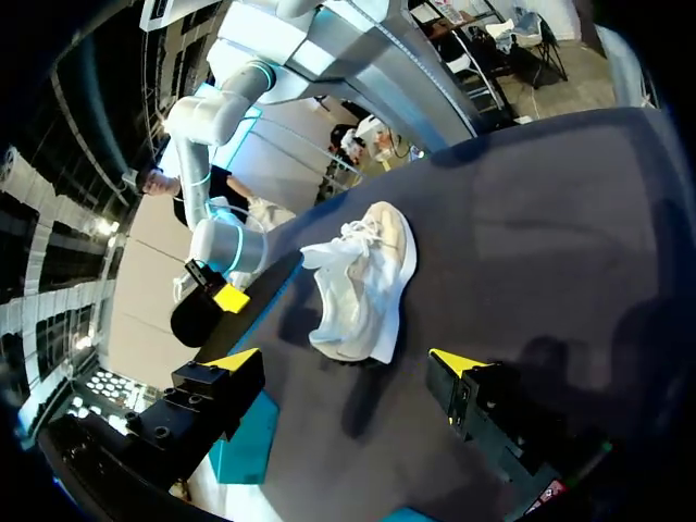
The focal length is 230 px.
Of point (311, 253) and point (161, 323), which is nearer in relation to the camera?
point (311, 253)

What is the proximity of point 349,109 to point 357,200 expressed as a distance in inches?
89.77

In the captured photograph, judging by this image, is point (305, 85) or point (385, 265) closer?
point (385, 265)

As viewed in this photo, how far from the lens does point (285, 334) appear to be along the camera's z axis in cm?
61.6

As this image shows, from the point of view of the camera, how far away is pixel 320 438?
36.0cm

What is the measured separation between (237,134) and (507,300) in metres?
2.09

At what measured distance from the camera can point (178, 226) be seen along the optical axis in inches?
71.95

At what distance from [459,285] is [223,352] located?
11.64 inches

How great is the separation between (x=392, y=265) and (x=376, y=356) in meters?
0.14

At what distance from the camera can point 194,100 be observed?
0.34 meters

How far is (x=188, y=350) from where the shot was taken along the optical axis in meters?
1.98

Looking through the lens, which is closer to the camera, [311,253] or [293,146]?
[311,253]

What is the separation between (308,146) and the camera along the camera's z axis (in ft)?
8.38

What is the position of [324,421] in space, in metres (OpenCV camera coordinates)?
(-0.042, 0.302, 0.374)

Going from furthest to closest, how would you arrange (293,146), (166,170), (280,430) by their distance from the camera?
(293,146) → (166,170) → (280,430)

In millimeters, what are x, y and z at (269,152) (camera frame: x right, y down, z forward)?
(-868, -1280, 2269)

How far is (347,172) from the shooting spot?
2585 millimetres

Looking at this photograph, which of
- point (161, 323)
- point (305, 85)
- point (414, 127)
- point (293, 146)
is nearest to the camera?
point (305, 85)

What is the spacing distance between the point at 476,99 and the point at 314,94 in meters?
1.49

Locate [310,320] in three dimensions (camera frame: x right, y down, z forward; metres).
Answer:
(-0.087, 0.132, 0.547)

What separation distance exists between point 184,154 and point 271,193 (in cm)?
197.0

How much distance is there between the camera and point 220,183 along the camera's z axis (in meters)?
1.32

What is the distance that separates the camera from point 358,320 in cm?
29.6
